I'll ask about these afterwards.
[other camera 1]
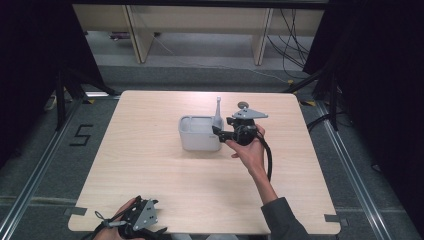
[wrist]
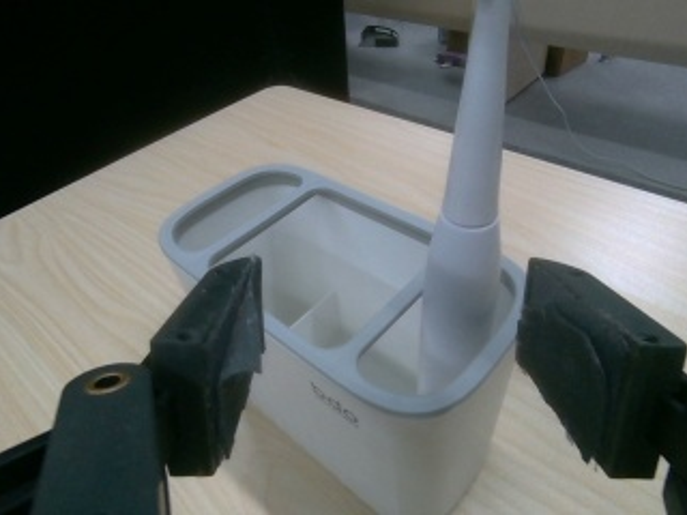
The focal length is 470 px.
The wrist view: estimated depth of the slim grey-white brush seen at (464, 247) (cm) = 13
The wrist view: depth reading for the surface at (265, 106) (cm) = 54
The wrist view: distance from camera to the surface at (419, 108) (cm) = 190
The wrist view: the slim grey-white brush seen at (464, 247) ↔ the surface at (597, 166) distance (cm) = 166
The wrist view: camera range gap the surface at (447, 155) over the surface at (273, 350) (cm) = 27
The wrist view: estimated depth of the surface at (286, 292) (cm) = 27
